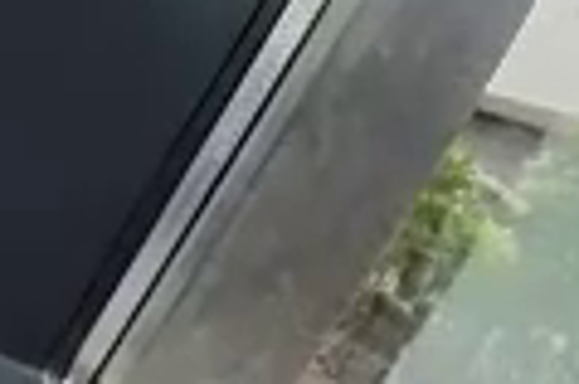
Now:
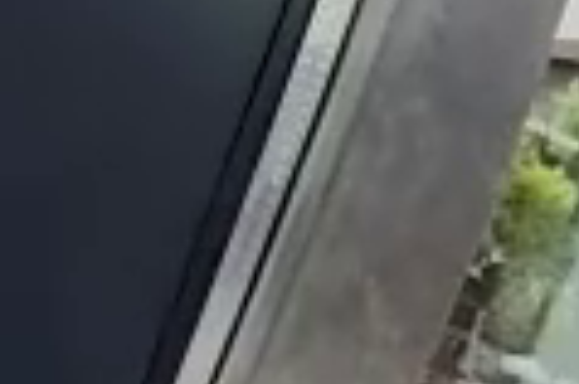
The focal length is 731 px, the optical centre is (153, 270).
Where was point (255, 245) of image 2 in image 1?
[190, 207]
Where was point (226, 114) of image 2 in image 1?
[200, 84]
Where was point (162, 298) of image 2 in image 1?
[122, 224]
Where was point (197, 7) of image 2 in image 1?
out of view
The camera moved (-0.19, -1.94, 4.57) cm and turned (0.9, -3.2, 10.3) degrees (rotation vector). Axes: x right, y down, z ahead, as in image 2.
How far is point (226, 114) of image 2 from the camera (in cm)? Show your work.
Match in image 1: (200, 84)
Lens distortion: small
With the camera's turn undone = (200, 84) rotated by (-0.9, 3.2, -10.3) degrees = (208, 86)
Disparity in y = 86 - 114 = -28 px
Pixels from centre = 86 - 270 = -184 px
Depth = (focal length * move down - pixels from centre * move ahead) / disparity = (731 * (-1.94) - (-184) * 4.57) / (-28) = (-1418.14 - (-840.88)) / (-28) = -577.26 / (-28) = 20.6 cm
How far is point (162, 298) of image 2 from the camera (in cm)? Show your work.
Match in image 1: (122, 224)
Lens distortion: small
With the camera's turn undone = (122, 224) rotated by (-0.9, 3.2, -10.3) degrees = (156, 238)
Disparity in y = 238 - 298 = -60 px
Pixels from centre = 238 - 270 = -32 px
Depth = (focal length * move down - pixels from centre * move ahead) / disparity = (731 * (-1.94) - (-32) * 4.57) / (-60) = (-1418.14 - (-146.24)) / (-60) = -1271.9 / (-60) = 21.2 cm
